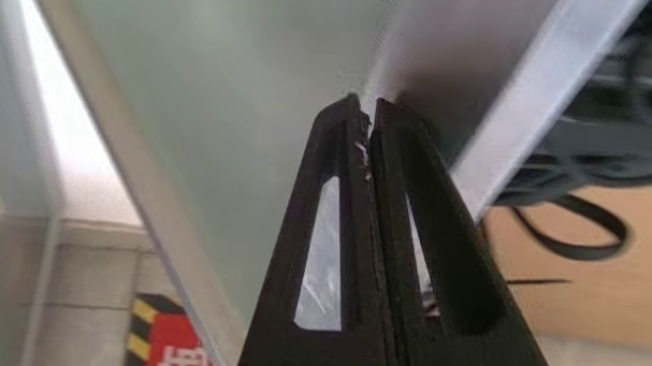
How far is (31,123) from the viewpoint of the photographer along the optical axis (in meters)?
0.961

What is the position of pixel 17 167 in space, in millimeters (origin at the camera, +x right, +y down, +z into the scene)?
(-416, -22, 918)

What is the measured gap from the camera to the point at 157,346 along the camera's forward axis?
1.306 meters

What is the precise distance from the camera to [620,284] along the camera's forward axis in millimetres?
1216

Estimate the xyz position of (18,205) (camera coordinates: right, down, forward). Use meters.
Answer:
(-0.421, 0.029, 0.935)

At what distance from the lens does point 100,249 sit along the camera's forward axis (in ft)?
4.447

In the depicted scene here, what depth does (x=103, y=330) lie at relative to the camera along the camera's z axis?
1299mm

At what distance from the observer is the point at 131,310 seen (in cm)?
133.3

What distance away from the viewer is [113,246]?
1.341m

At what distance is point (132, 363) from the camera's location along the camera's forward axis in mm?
1278

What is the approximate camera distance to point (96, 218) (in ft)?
4.067
